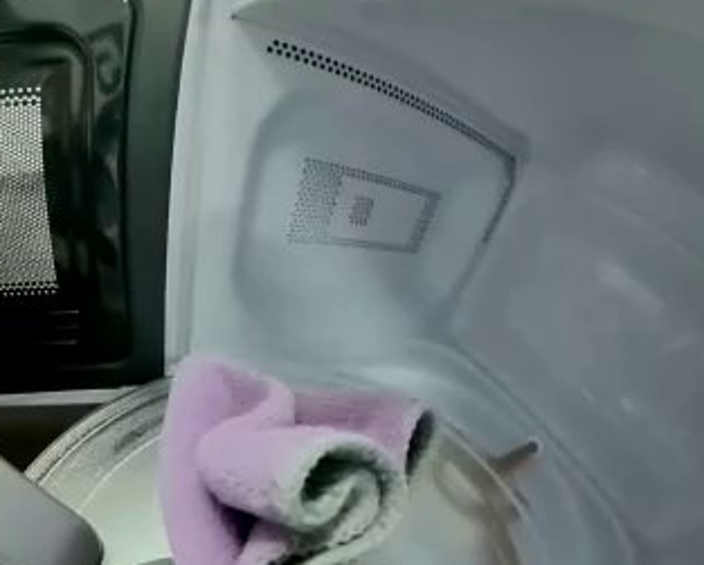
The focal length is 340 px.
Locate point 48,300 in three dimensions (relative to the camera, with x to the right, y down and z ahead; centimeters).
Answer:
(-16.6, -0.2, 14.6)

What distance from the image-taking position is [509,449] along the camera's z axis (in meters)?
0.227

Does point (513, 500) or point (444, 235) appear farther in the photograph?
point (444, 235)

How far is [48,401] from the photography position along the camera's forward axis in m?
0.155

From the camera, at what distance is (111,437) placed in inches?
4.66

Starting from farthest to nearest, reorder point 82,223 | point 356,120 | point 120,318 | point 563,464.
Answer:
point 563,464, point 356,120, point 120,318, point 82,223

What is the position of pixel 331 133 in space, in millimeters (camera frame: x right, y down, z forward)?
(-9, -86, 204)

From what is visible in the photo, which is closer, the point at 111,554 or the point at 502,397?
the point at 111,554

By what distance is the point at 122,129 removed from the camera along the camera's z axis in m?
0.130

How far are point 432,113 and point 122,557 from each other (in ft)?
0.918

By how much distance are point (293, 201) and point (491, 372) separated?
23.6 cm

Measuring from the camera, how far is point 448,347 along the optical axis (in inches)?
13.17

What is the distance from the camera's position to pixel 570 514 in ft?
0.622

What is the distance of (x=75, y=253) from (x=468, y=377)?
12.20 inches

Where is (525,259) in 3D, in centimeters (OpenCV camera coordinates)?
(15.3, -2.5, 31.1)

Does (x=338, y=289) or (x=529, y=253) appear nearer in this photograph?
(x=338, y=289)

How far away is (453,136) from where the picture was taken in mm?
241

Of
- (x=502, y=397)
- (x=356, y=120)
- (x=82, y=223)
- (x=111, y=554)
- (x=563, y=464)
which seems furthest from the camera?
(x=502, y=397)

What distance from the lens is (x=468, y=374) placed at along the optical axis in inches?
11.98

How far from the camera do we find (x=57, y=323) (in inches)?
5.89

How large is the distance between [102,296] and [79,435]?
7.9 centimetres

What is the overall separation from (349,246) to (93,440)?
0.212 m

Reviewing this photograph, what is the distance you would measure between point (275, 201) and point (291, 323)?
83 mm
